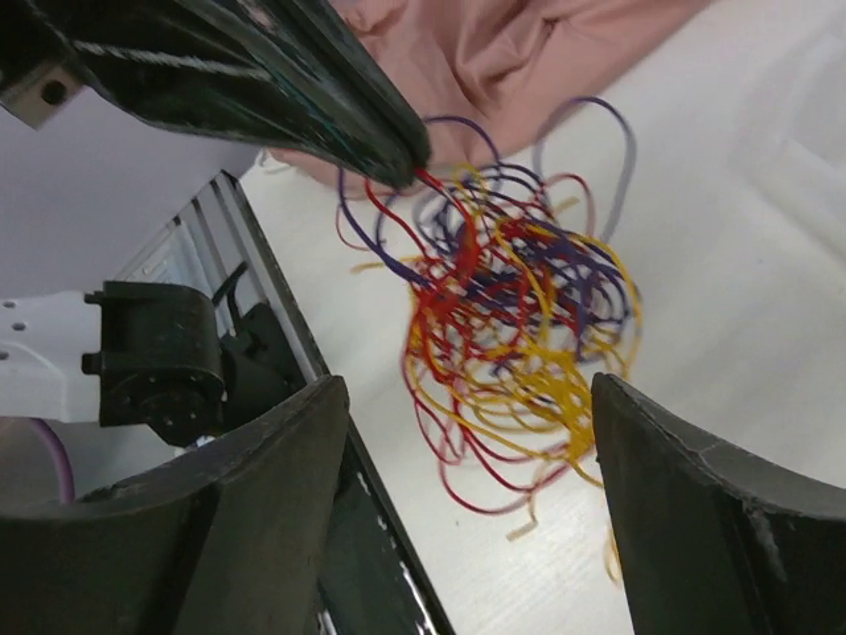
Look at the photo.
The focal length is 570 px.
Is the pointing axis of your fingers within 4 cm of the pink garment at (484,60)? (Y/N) N
